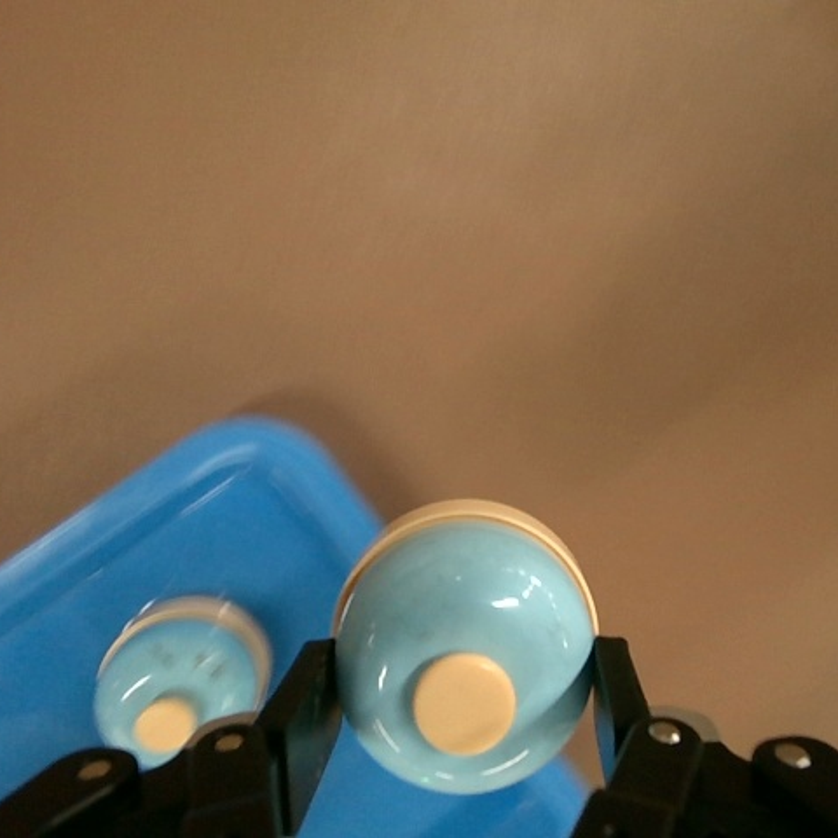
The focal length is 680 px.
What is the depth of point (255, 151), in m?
0.268
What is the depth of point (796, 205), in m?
0.321
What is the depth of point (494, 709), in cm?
12.9
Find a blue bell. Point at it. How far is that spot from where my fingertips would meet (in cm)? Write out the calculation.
Where the fingertips would meet: pixel (463, 667), depth ~ 16.4 cm
Blue bell: pixel (465, 674), depth ~ 12.9 cm
Ahead = object depth - fingertip depth = 12.9 - 16.4 = -3.5 cm
Right of the fingertips ~ 0.3 cm
Down from the fingertips ~ -1.1 cm
Distance = sqrt(ahead**2 + right**2 + down**2) = sqrt((-3.5)**2 + 0.3**2 + (-1.1)**2) = 3.7 cm
